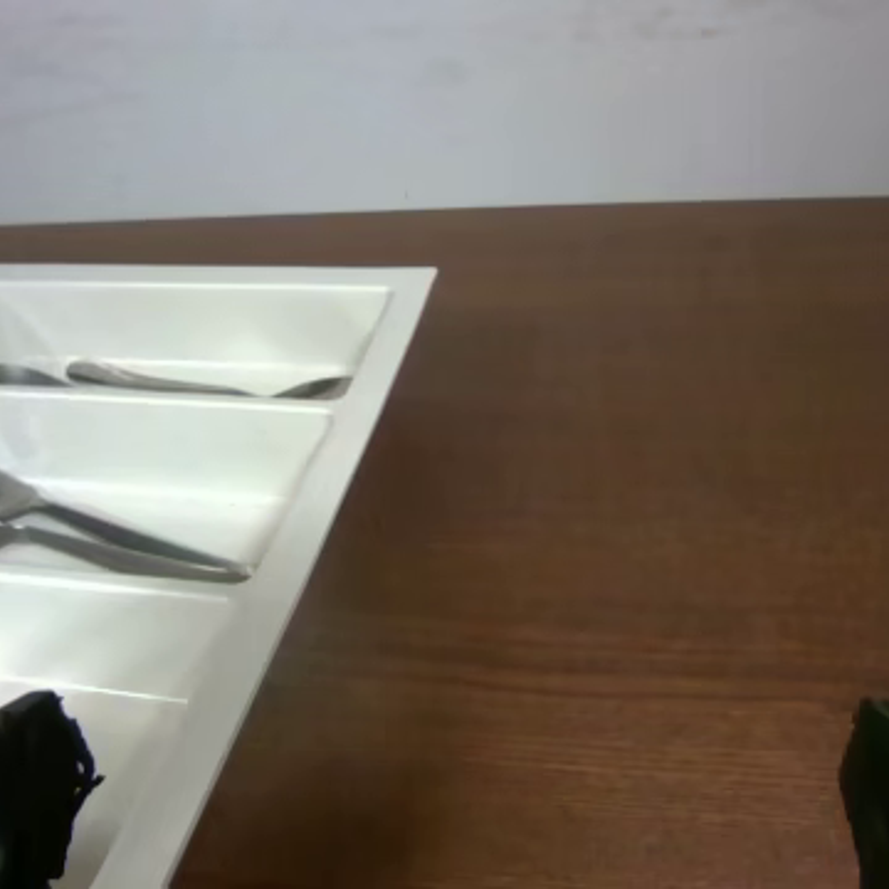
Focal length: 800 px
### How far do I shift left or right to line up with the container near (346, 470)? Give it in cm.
left 4.5

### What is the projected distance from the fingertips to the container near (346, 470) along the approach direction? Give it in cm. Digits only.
21.1

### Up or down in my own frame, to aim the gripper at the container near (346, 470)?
down

